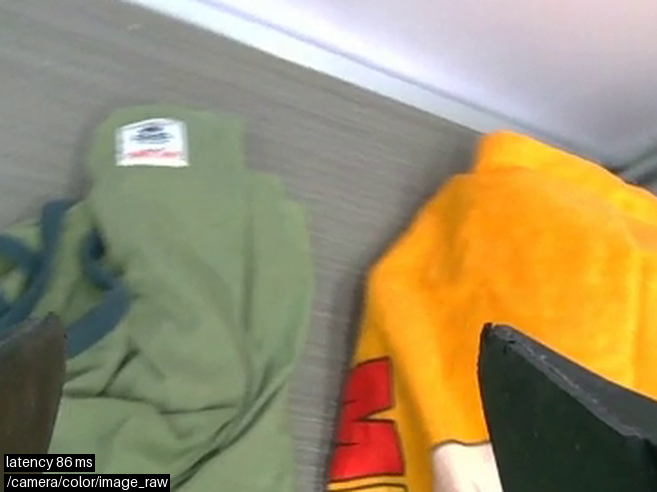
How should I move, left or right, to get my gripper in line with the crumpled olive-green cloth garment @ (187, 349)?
Left
